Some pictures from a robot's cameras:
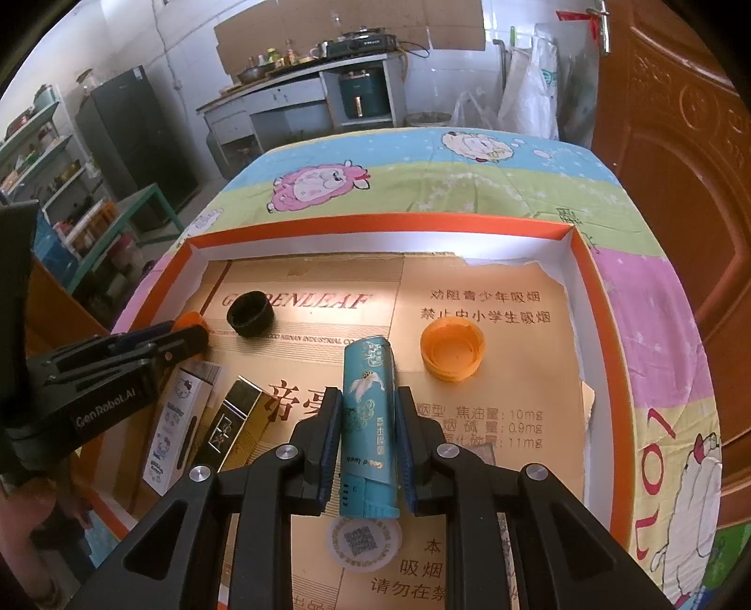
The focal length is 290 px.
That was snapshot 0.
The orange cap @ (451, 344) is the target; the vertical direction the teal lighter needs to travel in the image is up.
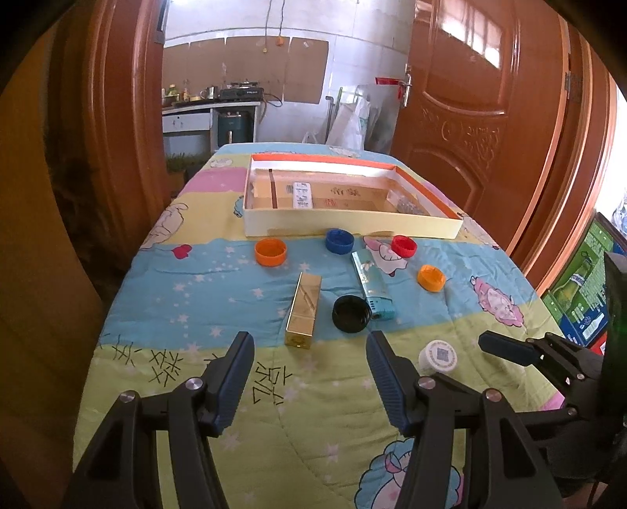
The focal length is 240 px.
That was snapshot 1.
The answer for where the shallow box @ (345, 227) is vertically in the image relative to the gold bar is up.
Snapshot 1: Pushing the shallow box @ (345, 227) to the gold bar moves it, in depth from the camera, closer
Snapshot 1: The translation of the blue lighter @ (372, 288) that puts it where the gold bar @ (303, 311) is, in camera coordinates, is 59 mm left, 14 mm down and 34 mm back.
